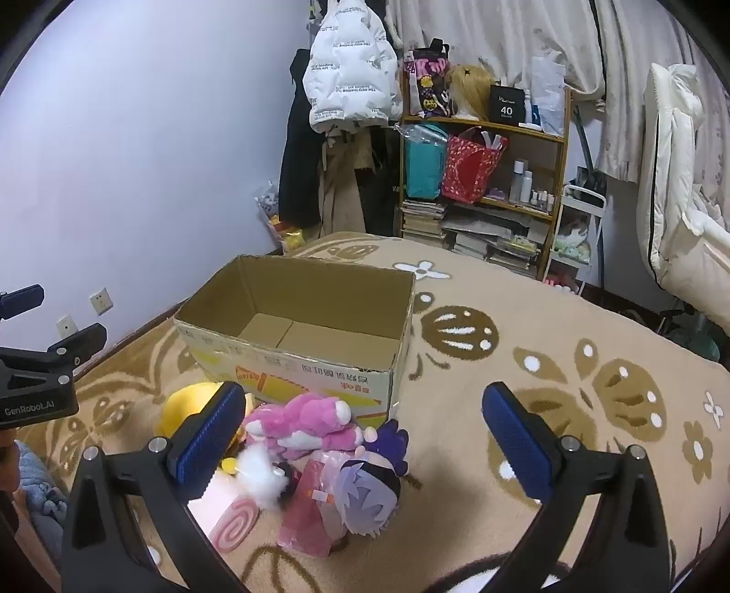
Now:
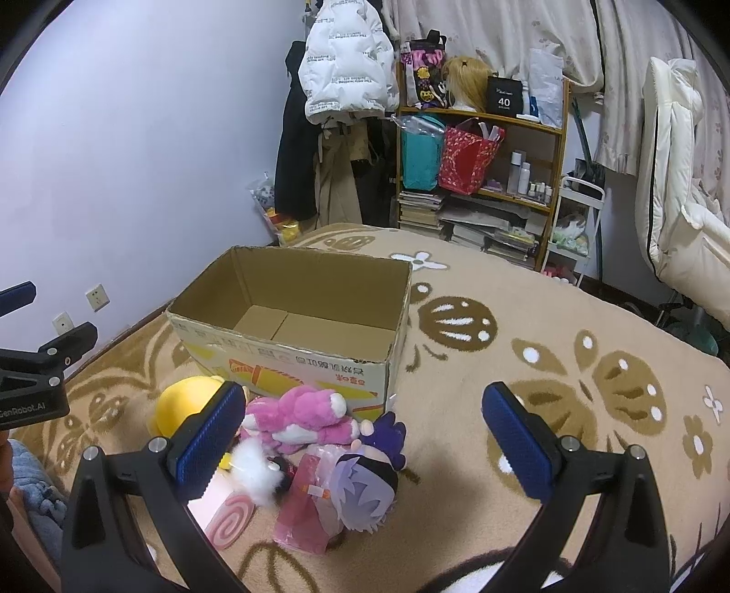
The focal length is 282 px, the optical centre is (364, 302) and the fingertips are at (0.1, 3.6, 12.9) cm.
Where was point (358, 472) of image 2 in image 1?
[362, 477]
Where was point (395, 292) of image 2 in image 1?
[398, 302]
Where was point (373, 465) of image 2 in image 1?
[377, 471]
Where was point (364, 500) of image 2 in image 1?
[368, 504]
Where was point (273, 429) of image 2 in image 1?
[279, 435]
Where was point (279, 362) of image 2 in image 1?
[285, 370]
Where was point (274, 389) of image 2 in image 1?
[280, 396]
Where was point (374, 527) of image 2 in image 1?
[377, 531]
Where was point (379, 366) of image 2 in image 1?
[383, 375]
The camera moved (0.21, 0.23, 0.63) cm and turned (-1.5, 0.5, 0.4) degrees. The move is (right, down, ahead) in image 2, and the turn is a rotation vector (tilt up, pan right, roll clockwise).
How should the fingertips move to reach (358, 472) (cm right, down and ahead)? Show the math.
Match in image 1: (362, 477)
Lens distortion: too large to triangulate
Estimated depth ~ 17.8 cm
Right of the camera ~ -0.4 cm
Down from the camera ~ 12.3 cm
From the fingertips = (right, down, depth) - fingertips = (-0.4, 12.3, 17.8) - (0.1, 3.6, 12.9) = (-0.5, 8.7, 4.9) cm
If I closed now, would that point be between the fingertips? no
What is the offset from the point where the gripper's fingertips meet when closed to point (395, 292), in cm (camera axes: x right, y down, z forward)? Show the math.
Match in image 1: (398, 302)
Lens distortion: small
Without the rotation = (398, 302) rotated by (1.5, -0.5, -0.4) degrees = (395, 294)
Parallax in y = 294 - 292 = 2 px, too small to triangulate
Estimated depth ~ 33.4 cm
Right of the camera = (x - centre x) * depth / focal length = (395 - 364) * 33.4 / 282 = 3.7 cm
Down from the camera = (y - centre y) * depth / focal length = (292 - 302) * 33.4 / 282 = -1.2 cm
From the fingertips = (right, down, depth) - fingertips = (3.7, -1.2, 33.4) - (0.1, 3.6, 12.9) = (3.6, -4.8, 20.5) cm
If I closed now, would that point be between the fingertips? no
